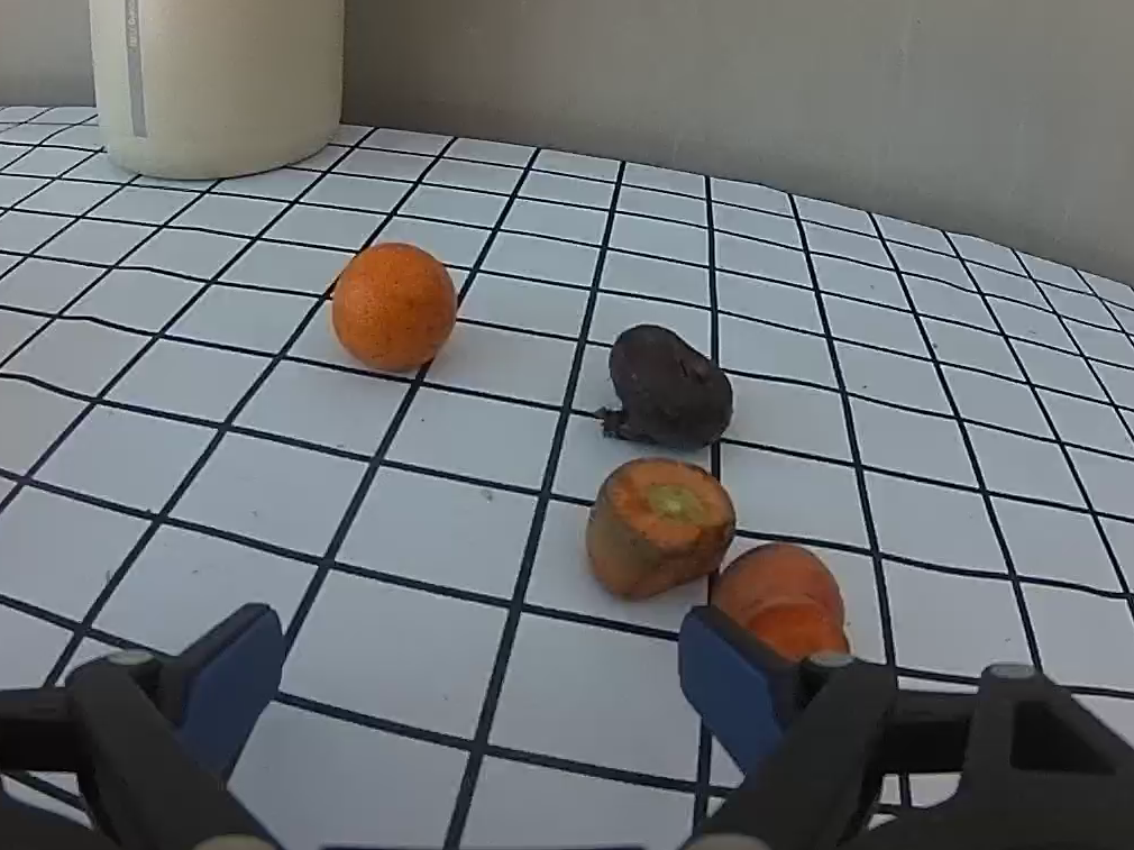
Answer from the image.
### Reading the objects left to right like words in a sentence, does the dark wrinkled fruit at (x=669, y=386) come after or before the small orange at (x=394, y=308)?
after

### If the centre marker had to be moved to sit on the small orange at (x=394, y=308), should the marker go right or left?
left

